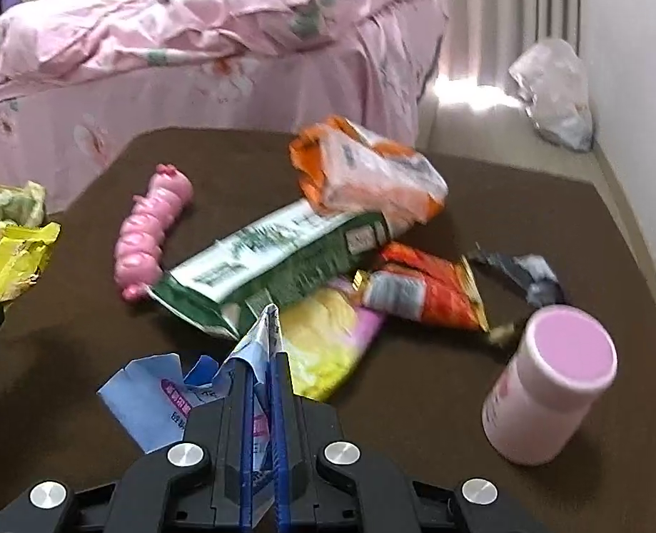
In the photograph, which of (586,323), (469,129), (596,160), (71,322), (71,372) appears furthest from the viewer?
(469,129)

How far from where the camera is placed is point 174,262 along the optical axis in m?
0.314

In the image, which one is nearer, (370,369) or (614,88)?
(370,369)

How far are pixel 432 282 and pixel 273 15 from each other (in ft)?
1.287

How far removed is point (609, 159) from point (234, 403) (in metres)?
1.733

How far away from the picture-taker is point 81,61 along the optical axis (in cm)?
60.9

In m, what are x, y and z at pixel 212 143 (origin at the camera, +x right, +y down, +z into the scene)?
(-0.130, -0.141, 0.481)

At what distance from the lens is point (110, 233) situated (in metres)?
0.339

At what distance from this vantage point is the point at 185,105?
60.6cm

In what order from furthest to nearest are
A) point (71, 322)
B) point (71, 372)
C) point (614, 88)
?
point (614, 88) > point (71, 322) > point (71, 372)

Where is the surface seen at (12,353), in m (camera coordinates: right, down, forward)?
(-0.206, 0.060, 0.234)

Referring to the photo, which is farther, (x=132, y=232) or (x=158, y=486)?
(x=132, y=232)

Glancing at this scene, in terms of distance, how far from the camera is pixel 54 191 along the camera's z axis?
0.829 metres

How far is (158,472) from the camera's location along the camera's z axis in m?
0.069

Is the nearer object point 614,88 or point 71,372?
point 71,372

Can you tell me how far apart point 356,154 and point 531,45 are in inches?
83.81

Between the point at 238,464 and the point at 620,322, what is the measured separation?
313 millimetres

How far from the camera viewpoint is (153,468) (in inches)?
2.76

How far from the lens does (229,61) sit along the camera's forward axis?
1.791ft

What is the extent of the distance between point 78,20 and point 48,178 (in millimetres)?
366

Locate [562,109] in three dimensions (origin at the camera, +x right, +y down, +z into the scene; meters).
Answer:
(0.968, -0.614, 1.528)

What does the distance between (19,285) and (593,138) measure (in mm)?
1957

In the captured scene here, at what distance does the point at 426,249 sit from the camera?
0.338m
